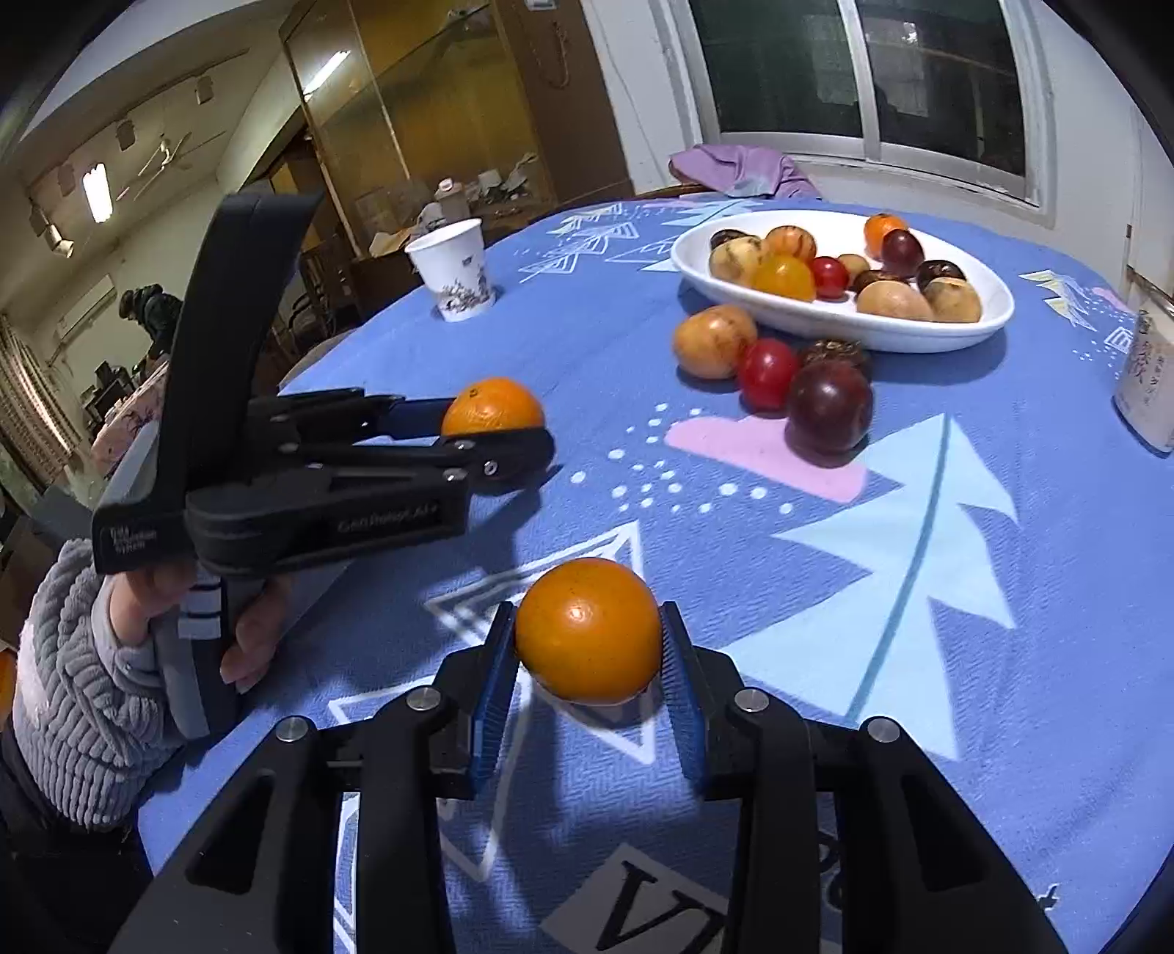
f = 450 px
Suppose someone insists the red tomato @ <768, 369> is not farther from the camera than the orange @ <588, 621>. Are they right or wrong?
Wrong.

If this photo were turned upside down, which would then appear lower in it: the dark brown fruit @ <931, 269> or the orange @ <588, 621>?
The dark brown fruit.

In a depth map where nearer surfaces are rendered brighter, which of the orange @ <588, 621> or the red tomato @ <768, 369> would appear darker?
The red tomato.

